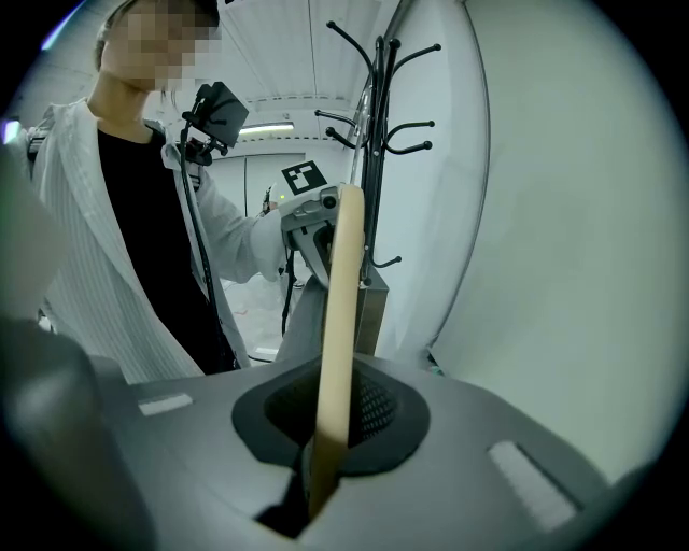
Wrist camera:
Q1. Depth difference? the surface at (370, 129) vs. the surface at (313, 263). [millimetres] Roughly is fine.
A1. 115

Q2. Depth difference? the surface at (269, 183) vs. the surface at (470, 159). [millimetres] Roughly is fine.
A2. 3502

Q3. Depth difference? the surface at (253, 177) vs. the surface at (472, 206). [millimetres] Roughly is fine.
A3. 3311

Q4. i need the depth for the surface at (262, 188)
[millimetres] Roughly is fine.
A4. 4021

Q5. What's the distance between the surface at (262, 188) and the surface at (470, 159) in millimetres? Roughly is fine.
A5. 4960

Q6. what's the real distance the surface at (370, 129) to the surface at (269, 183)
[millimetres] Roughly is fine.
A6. 4763

